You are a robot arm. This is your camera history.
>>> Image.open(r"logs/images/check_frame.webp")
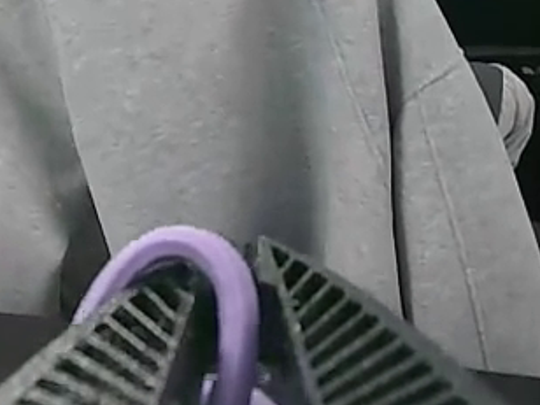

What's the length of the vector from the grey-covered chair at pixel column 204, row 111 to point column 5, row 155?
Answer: 0.198 m
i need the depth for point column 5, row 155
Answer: 0.693 m
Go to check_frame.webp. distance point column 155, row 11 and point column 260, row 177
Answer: 0.159 m
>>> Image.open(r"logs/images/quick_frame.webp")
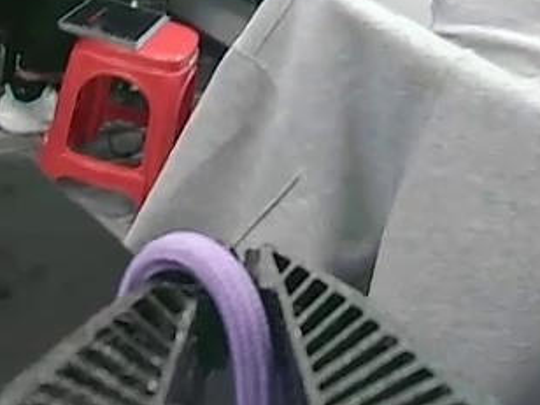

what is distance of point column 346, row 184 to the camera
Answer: 0.673 m
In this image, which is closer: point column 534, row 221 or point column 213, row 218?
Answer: point column 534, row 221
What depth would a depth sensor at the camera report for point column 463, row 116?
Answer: 0.561 m
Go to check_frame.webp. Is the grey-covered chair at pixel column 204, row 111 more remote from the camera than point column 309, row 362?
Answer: yes
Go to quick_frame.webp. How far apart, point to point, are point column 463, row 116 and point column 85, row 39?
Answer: 1.070 m
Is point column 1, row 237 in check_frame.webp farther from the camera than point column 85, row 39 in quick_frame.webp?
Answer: no
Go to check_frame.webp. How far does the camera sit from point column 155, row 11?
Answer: 0.578 m
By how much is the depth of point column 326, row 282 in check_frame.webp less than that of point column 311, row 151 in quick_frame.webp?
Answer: 0.551 m
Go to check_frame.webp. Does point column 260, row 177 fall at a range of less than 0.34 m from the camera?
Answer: no
